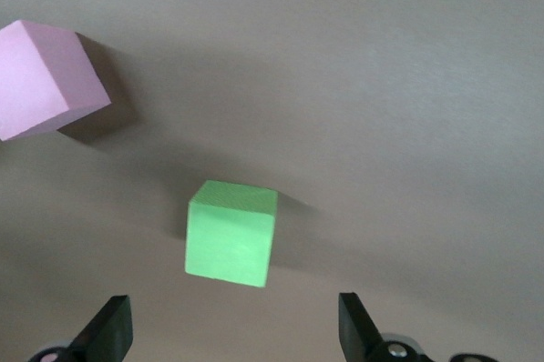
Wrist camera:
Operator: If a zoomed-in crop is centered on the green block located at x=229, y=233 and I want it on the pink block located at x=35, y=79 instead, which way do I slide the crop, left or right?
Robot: left
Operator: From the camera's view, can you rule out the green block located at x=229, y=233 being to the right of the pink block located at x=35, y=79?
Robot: no
